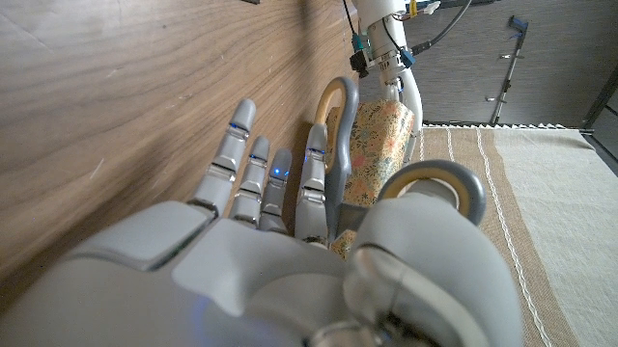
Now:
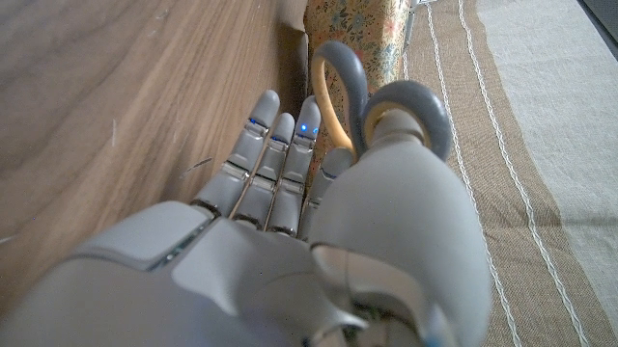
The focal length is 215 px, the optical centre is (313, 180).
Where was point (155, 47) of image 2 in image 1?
[169, 116]
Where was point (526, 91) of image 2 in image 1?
[549, 228]
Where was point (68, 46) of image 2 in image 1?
[93, 103]
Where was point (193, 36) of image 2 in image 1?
[208, 114]
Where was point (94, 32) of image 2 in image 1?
[120, 98]
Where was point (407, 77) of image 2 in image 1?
hidden
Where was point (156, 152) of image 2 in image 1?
[130, 192]
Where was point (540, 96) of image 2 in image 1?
[566, 238]
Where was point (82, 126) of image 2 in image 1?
[72, 157]
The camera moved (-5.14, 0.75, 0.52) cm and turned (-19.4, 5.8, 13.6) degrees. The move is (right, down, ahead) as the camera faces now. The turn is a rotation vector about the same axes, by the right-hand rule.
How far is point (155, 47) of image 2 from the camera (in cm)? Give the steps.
Same point in image 1: (169, 116)
Lens distortion: small, but non-square pixels can throw off triangulation
Depth by eye ~ 14.4 cm
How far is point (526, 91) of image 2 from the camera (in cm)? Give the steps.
Same point in image 1: (549, 228)
Lens distortion: small
Without the rotation = (549, 228) rotated by (19.4, -5.8, -13.6) degrees = (507, 104)
Disparity in x = 507 - 526 = -19 px
Pixels from centre = 507 - 313 = 194 px
Depth = (focal length * move right - pixels from centre * move ahead) / disparity = (215 * (-5.14) - 194 * 0.52) / (-19) = (-1105.1 - 100.88) / (-19) = -1205.98 / (-19) = 63.5 cm
